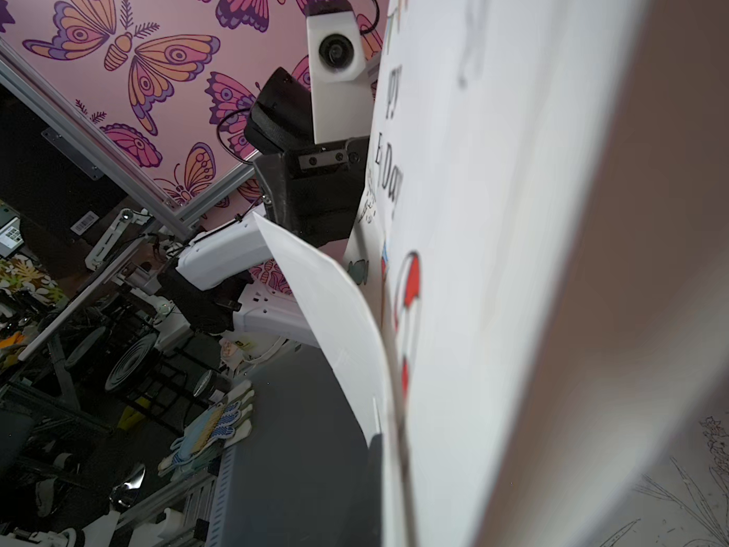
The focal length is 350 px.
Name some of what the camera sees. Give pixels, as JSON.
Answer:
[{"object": "paper bag", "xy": [525, 219]}]

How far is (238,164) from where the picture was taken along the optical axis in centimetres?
71.4

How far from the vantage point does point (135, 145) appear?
67.7cm

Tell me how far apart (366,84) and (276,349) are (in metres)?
0.813

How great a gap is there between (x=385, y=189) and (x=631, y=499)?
0.107 meters

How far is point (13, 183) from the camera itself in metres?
0.704

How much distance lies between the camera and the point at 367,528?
0.058 metres

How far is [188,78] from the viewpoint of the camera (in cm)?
62.9

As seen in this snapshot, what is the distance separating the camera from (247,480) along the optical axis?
2.417 ft

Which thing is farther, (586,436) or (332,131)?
(332,131)

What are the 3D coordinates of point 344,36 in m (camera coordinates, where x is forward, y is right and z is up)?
(0.209, -0.012, 0.135)

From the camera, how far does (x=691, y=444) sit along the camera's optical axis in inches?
14.55

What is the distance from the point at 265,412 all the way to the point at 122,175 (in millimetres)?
534

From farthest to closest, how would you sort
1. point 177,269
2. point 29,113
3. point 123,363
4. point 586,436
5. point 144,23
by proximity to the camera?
point 123,363
point 29,113
point 144,23
point 177,269
point 586,436

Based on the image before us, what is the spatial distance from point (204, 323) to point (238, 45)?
44.0 cm

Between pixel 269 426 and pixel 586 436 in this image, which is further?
pixel 269 426

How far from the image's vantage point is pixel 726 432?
0.357 meters

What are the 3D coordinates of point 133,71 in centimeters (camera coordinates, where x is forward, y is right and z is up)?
(61.5, -38.9, 32.1)
